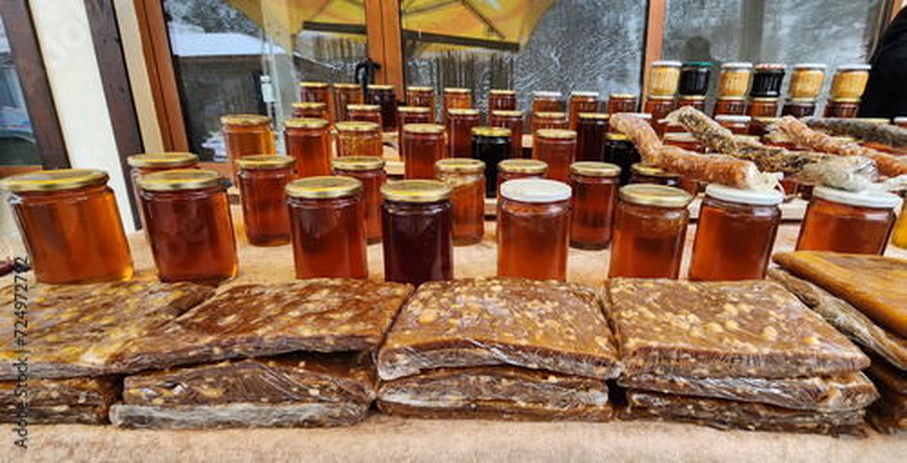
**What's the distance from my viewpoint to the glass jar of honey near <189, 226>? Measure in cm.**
50.6 cm.

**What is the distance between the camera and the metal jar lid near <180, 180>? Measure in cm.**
49.4 cm.

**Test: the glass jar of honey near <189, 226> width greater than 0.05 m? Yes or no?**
Yes.

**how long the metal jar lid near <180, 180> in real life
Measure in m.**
0.083 m.

